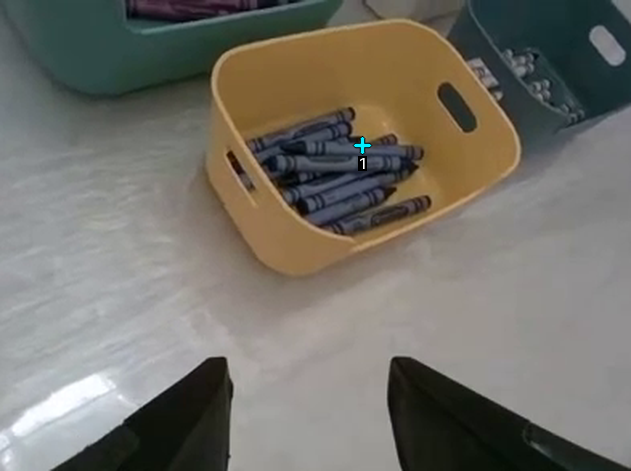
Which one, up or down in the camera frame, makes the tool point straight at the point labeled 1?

Up.

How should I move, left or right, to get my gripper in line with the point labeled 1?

Right.

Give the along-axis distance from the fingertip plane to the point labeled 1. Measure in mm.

~213 millimetres.

